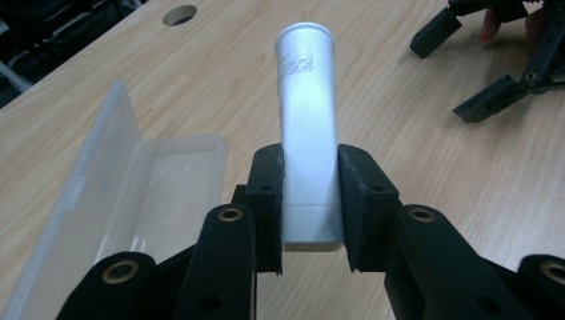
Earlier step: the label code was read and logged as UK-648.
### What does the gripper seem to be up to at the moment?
Holding a white cylindrical object

### what is the distance from camera to the surface at x=69, y=74 minus the distance to the surface at x=292, y=242
Answer in a sentence.
Along the optical axis, the surface at x=69, y=74 is offset behind the surface at x=292, y=242 by 27.3 cm.

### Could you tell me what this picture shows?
A black two-fingered gripper holds a white cylindrical object above a light wood-grain table, with an open translucent plastic case on the left and part of another black gripper at the upper right.

### Determine whether the surface at x=445, y=74 or the surface at x=45, y=46 is closer to the camera. Answer in a sentence.
Between the surface at x=445, y=74 and the surface at x=45, y=46, the one that comes first in depth is the surface at x=445, y=74.

### Give an estimate of the distance between the wooden table at x=413, y=154 and the surface at x=292, y=242. Answer in a sentence.
The segment joining the wooden table at x=413, y=154 and the surface at x=292, y=242 has a length of 16.4 cm.

### what depth is the wooden table at x=413, y=154 at
Answer in a sentence.
The picture puts the wooden table at x=413, y=154 at a depth of 21.8 cm.

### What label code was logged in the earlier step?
UK-648

